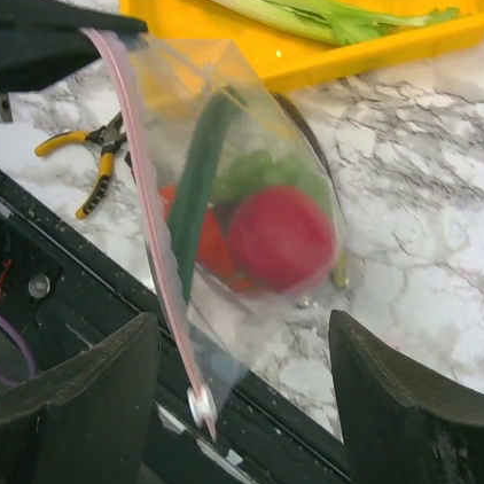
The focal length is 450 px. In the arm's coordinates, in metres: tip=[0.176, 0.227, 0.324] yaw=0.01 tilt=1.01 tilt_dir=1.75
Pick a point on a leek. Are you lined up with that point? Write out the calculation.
Leek: at (285, 7)
Where the gripper would land if lowered vertically: (335, 317)
Error right in the image ≈ -0.040 m
Error up in the image ≈ 0.322 m
Image right, in the arm's axes = (cos(yaw), sin(yaw)) = (cos(0.01), sin(0.01)) = (1.000, 0.010)
Image up, in the arm's axes = (-sin(yaw), cos(yaw)) = (-0.010, 1.000)
Move = error right × image right + error up × image up = -0.040 × (1.000, 0.010) + 0.322 × (-0.010, 1.000) = (-0.043, 0.322) m
New position = tip + move = (0.176, 0.227) + (-0.043, 0.322) = (0.133, 0.549) m
Length of the move = √((-0.043)² + 0.322²) = 0.325 m
Lined up (within 0.02 m)? 0.325 ≥ 0.02, so no
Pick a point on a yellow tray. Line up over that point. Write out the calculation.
Yellow tray: at (302, 64)
Where the gripper would land if lowered vertically: (335, 317)
Error right in the image ≈ -0.018 m
Error up in the image ≈ 0.235 m
Image right, in the arm's axes = (cos(yaw), sin(yaw)) = (cos(0.01), sin(0.01)) = (1.000, 0.010)
Image up, in the arm's axes = (-sin(yaw), cos(yaw)) = (-0.010, 1.000)
Move = error right × image right + error up × image up = -0.018 × (1.000, 0.010) + 0.235 × (-0.010, 1.000) = (-0.020, 0.235) m
New position = tip + move = (0.176, 0.227) + (-0.020, 0.235) = (0.156, 0.462) m
Length of the move = √((-0.020)² + 0.235²) = 0.236 m
Lined up already (within 0.02 m)? 0.236 ≥ 0.02, so no
